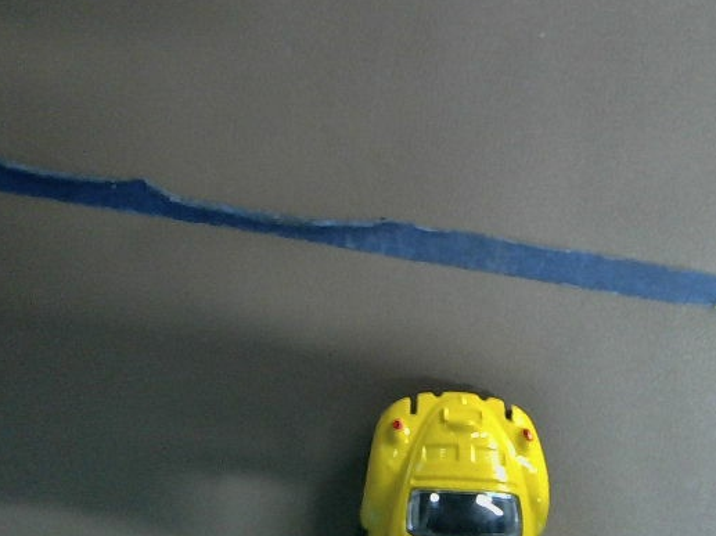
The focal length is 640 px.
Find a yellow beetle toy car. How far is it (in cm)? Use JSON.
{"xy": [453, 510], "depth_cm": 14.3}
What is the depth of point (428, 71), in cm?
16.6
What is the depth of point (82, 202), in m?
0.17
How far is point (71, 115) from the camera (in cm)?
16.3
